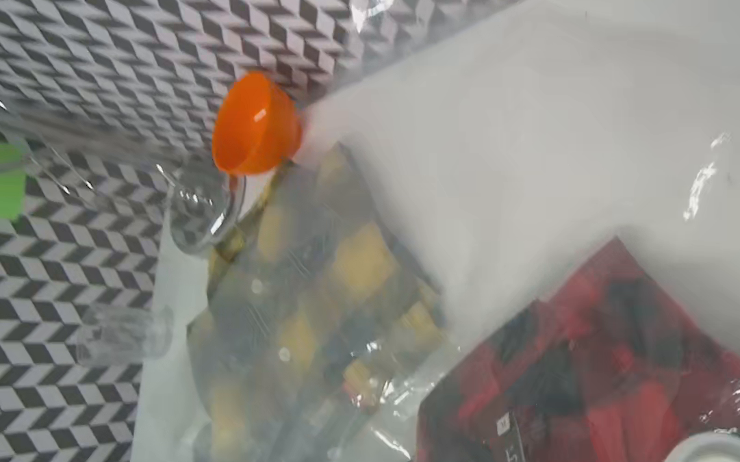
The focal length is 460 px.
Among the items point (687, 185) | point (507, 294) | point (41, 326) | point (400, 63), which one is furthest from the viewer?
point (41, 326)

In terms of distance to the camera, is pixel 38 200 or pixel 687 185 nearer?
pixel 687 185

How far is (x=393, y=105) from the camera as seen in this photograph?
0.448 m

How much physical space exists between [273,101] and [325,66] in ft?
0.222

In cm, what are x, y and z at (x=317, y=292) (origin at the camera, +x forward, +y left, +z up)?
(45.4, 4.3, -5.4)

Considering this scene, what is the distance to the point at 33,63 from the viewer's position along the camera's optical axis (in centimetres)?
59.8

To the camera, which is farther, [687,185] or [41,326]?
[41,326]

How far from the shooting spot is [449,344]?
0.356 m

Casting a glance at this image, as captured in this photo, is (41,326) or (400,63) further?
(41,326)

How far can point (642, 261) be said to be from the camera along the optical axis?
0.270m

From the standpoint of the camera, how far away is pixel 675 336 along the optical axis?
0.242 metres

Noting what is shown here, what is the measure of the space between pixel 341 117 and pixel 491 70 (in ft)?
0.578

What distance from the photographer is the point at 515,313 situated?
324 millimetres

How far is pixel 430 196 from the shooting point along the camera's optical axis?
39.7 cm

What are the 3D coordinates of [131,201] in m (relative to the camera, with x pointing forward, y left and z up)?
(0.812, 0.360, 0.044)

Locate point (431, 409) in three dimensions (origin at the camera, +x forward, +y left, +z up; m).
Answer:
(0.349, -0.049, -0.126)

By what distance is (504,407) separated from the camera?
304mm

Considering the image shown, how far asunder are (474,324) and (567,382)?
0.084 m

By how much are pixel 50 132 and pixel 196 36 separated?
0.316 m

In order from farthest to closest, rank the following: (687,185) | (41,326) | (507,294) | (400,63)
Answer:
1. (41,326)
2. (400,63)
3. (507,294)
4. (687,185)

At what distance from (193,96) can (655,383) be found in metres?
0.588

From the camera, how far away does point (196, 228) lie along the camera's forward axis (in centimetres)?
69.5

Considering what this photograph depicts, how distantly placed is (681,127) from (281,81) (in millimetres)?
435
